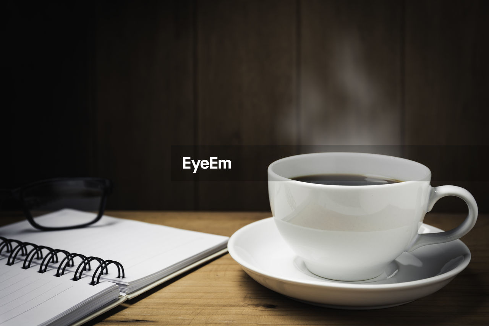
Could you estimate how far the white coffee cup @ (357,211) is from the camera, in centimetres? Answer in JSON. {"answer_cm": 28.9}
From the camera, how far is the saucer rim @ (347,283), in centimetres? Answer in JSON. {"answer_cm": 29.6}
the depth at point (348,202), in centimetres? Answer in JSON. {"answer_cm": 28.8}
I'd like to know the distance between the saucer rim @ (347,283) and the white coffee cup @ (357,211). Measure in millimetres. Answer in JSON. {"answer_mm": 43}
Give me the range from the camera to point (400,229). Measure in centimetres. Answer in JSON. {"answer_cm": 29.9}
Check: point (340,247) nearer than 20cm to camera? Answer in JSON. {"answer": false}
